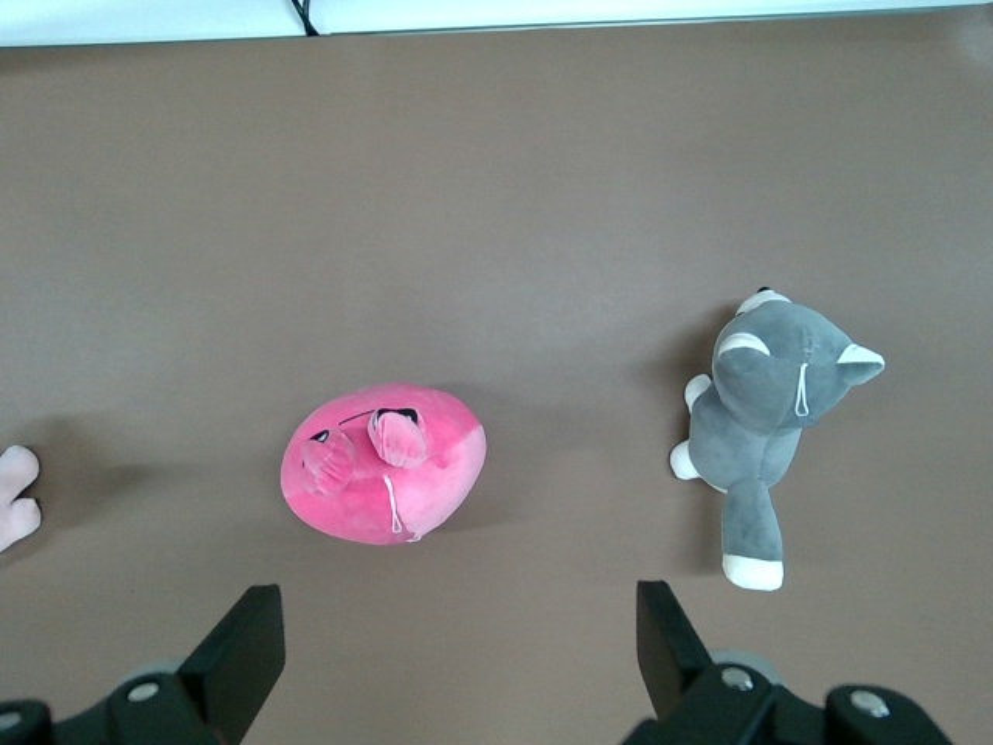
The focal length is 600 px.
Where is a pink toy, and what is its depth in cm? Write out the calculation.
Location: (384, 461)
Edges: (289, 444), (473, 481)
Size in the image = sqrt((473 - 289)^2 + (481 - 444)^2) = 188 px
True size ≈ 16.4 cm
Depth = focal length * true size / size in the image = 600 * 16.4 / 188 = 52.3 cm
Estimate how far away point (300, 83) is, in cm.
63.3
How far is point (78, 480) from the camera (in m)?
0.632
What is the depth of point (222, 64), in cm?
63.1
